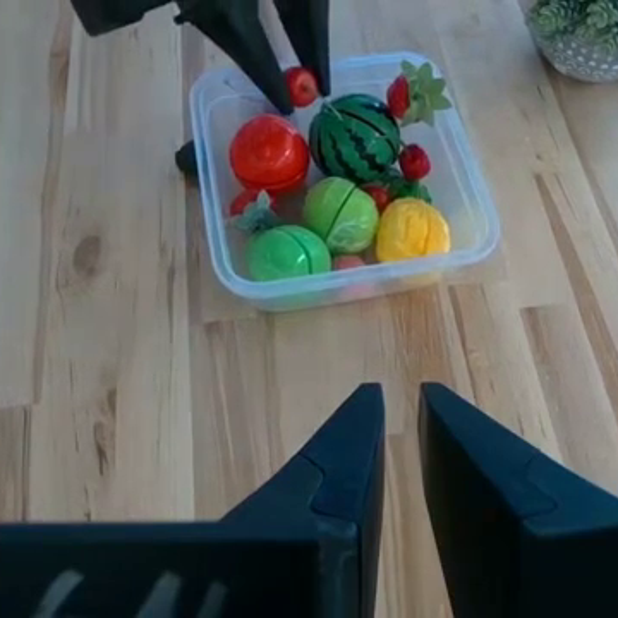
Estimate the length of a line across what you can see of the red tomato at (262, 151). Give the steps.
Real size ≈ 5.7 cm
Edges: (231, 147), (308, 158)
Apparent size = √((308 − 231)² + (158 − 147)²) = 78 px
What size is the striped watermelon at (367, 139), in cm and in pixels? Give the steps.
Real size ≈ 6.4 cm
Edges: (309, 139), (400, 139)
Apparent size = 400 − 309 = 91 px
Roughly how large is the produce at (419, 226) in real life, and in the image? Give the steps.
Real size ≈ 4.7 cm
Edges: (379, 231), (447, 224)
Apparent size = √((447 − 379)² + (231 − 224)²) = 68 px
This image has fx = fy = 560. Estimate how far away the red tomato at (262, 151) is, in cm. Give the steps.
Depth = focal length × real size / apparent size = 560 × 5.7 / 78 = 40.9 cm
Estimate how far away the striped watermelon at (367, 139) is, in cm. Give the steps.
Depth = focal length × real size / apparent size = 560 × 6.4 / 91 = 39.4 cm
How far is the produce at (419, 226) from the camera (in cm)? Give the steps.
Depth = focal length × real size / apparent size = 560 × 4.7 / 68 = 38.7 cm
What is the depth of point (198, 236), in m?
0.411
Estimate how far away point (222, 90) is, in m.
0.412
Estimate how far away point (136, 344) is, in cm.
37.0
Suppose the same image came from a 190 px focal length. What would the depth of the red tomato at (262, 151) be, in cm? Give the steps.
Depth = focal length × real size / apparent size = 190 × 5.7 / 78 = 13.9 cm
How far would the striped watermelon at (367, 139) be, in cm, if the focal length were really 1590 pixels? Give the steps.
Depth = focal length × real size / apparent size = 1590 × 6.4 / 91 = 111.8 cm
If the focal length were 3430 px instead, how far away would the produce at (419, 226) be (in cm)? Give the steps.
Depth = focal length × real size / apparent size = 3430 × 4.7 / 68 = 237.1 cm
